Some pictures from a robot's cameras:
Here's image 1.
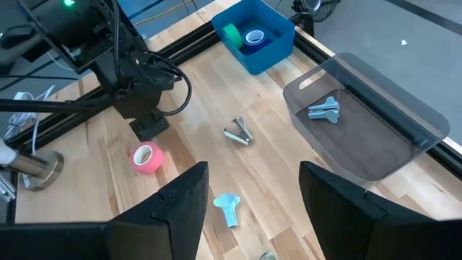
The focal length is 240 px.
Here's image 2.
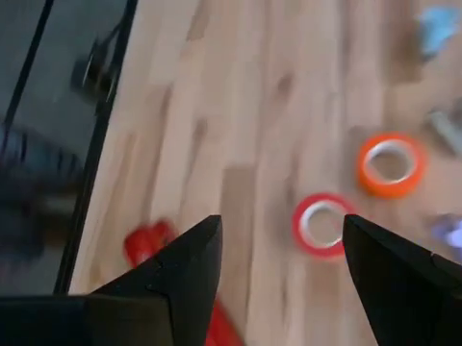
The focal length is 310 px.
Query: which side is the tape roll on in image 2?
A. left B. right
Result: B
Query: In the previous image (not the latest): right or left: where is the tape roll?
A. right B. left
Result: B
